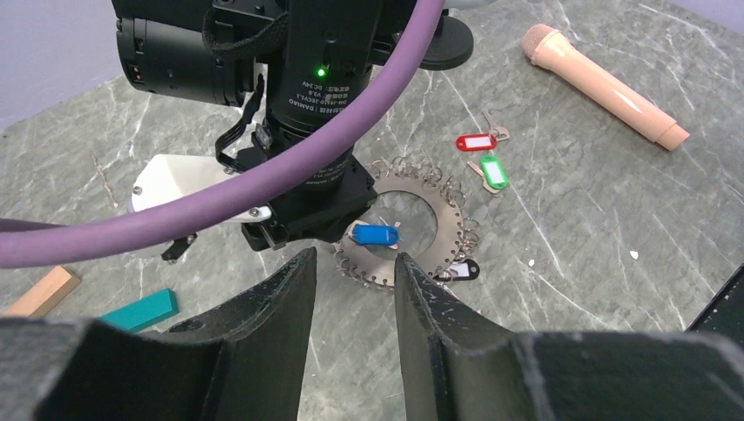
If your eyes travel up the frame, which of the teal block at (156, 307) or the blue-tagged key at (368, 234) is the final one they meet? the blue-tagged key
Trimming the image upward from its lower edge, which of the red-tagged key at (471, 142) or the blue-tagged key at (368, 234) is the first to be trimmed off? the blue-tagged key
If someone at the camera is told to take the leftmost of the two, which do they pick, the teal block at (156, 307) or the blue-tagged key at (368, 234)? the teal block
If you push the teal block at (156, 307) sideways from its right side, as seen from the camera, does it move toward the gripper or away from the gripper? away from the gripper
